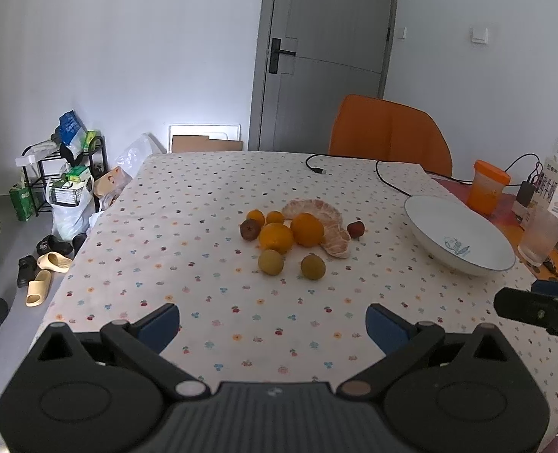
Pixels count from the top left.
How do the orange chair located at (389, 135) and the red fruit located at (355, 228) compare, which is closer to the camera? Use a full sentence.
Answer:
In the depth comparison of the orange chair located at (389, 135) and the red fruit located at (355, 228), the closer one is the red fruit.
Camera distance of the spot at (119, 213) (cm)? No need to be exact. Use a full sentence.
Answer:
Seen from the camera, the spot at (119, 213) lies at a depth of 37 cm.
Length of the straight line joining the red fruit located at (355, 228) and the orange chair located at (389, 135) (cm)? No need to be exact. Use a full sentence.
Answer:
Between the red fruit located at (355, 228) and the orange chair located at (389, 135), the distance is 68 cm.
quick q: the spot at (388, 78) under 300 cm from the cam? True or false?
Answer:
True
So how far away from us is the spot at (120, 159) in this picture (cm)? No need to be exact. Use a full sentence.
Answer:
The spot at (120, 159) appears at a camera distance of 151 cm.
